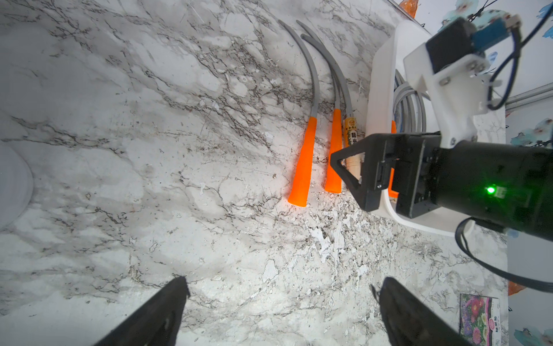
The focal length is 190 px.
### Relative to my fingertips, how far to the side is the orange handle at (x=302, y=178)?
0.037 m right

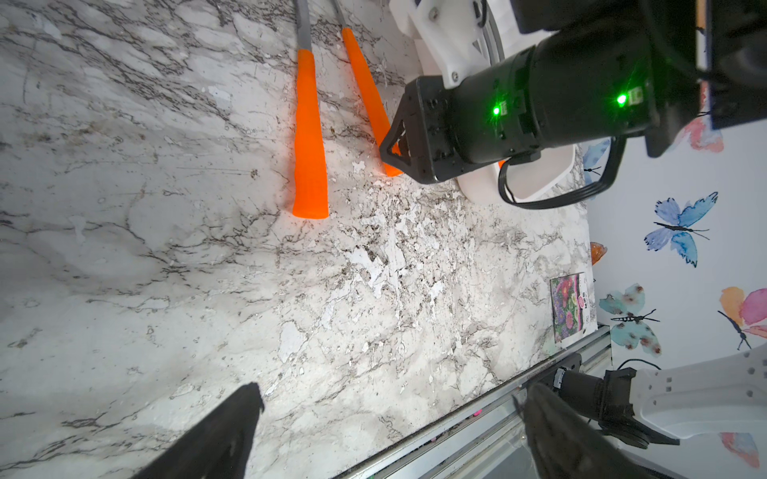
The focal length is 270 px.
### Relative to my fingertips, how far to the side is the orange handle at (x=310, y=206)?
0.065 m left

